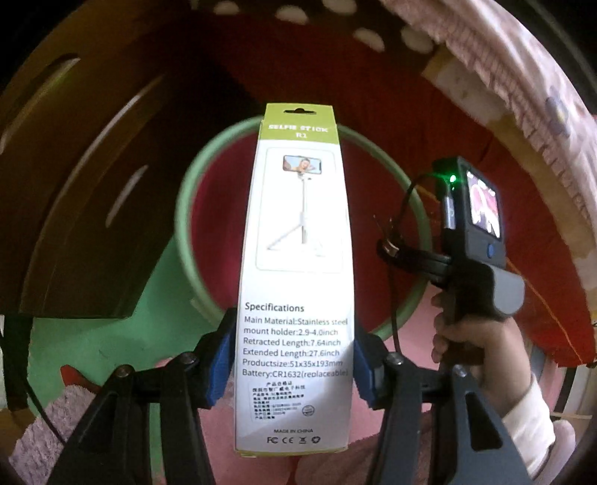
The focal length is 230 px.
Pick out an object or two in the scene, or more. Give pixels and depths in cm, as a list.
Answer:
- white-and-green selfie-stick box [297, 261]: 10.9 cm

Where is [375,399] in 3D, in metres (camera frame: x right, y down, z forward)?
(0.027, 0.049, 0.062)

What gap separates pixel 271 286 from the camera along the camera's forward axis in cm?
10.3

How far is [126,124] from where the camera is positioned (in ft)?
0.562

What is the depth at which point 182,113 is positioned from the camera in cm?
25.1

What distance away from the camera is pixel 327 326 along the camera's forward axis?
0.098m

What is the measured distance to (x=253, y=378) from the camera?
8.6 cm

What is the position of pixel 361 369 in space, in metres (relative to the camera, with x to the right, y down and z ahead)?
(0.027, 0.046, 0.080)

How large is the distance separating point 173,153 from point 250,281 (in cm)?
29.5

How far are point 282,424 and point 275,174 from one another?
0.128m

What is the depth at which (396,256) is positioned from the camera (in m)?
0.215

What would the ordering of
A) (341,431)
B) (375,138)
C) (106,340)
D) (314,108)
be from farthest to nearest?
(106,340), (375,138), (314,108), (341,431)

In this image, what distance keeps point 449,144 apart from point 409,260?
22.4cm

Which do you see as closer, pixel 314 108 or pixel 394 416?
pixel 394 416

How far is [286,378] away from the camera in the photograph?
8.7 cm

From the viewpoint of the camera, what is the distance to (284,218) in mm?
116

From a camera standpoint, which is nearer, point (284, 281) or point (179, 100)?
point (284, 281)

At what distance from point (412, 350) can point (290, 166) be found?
0.567 meters
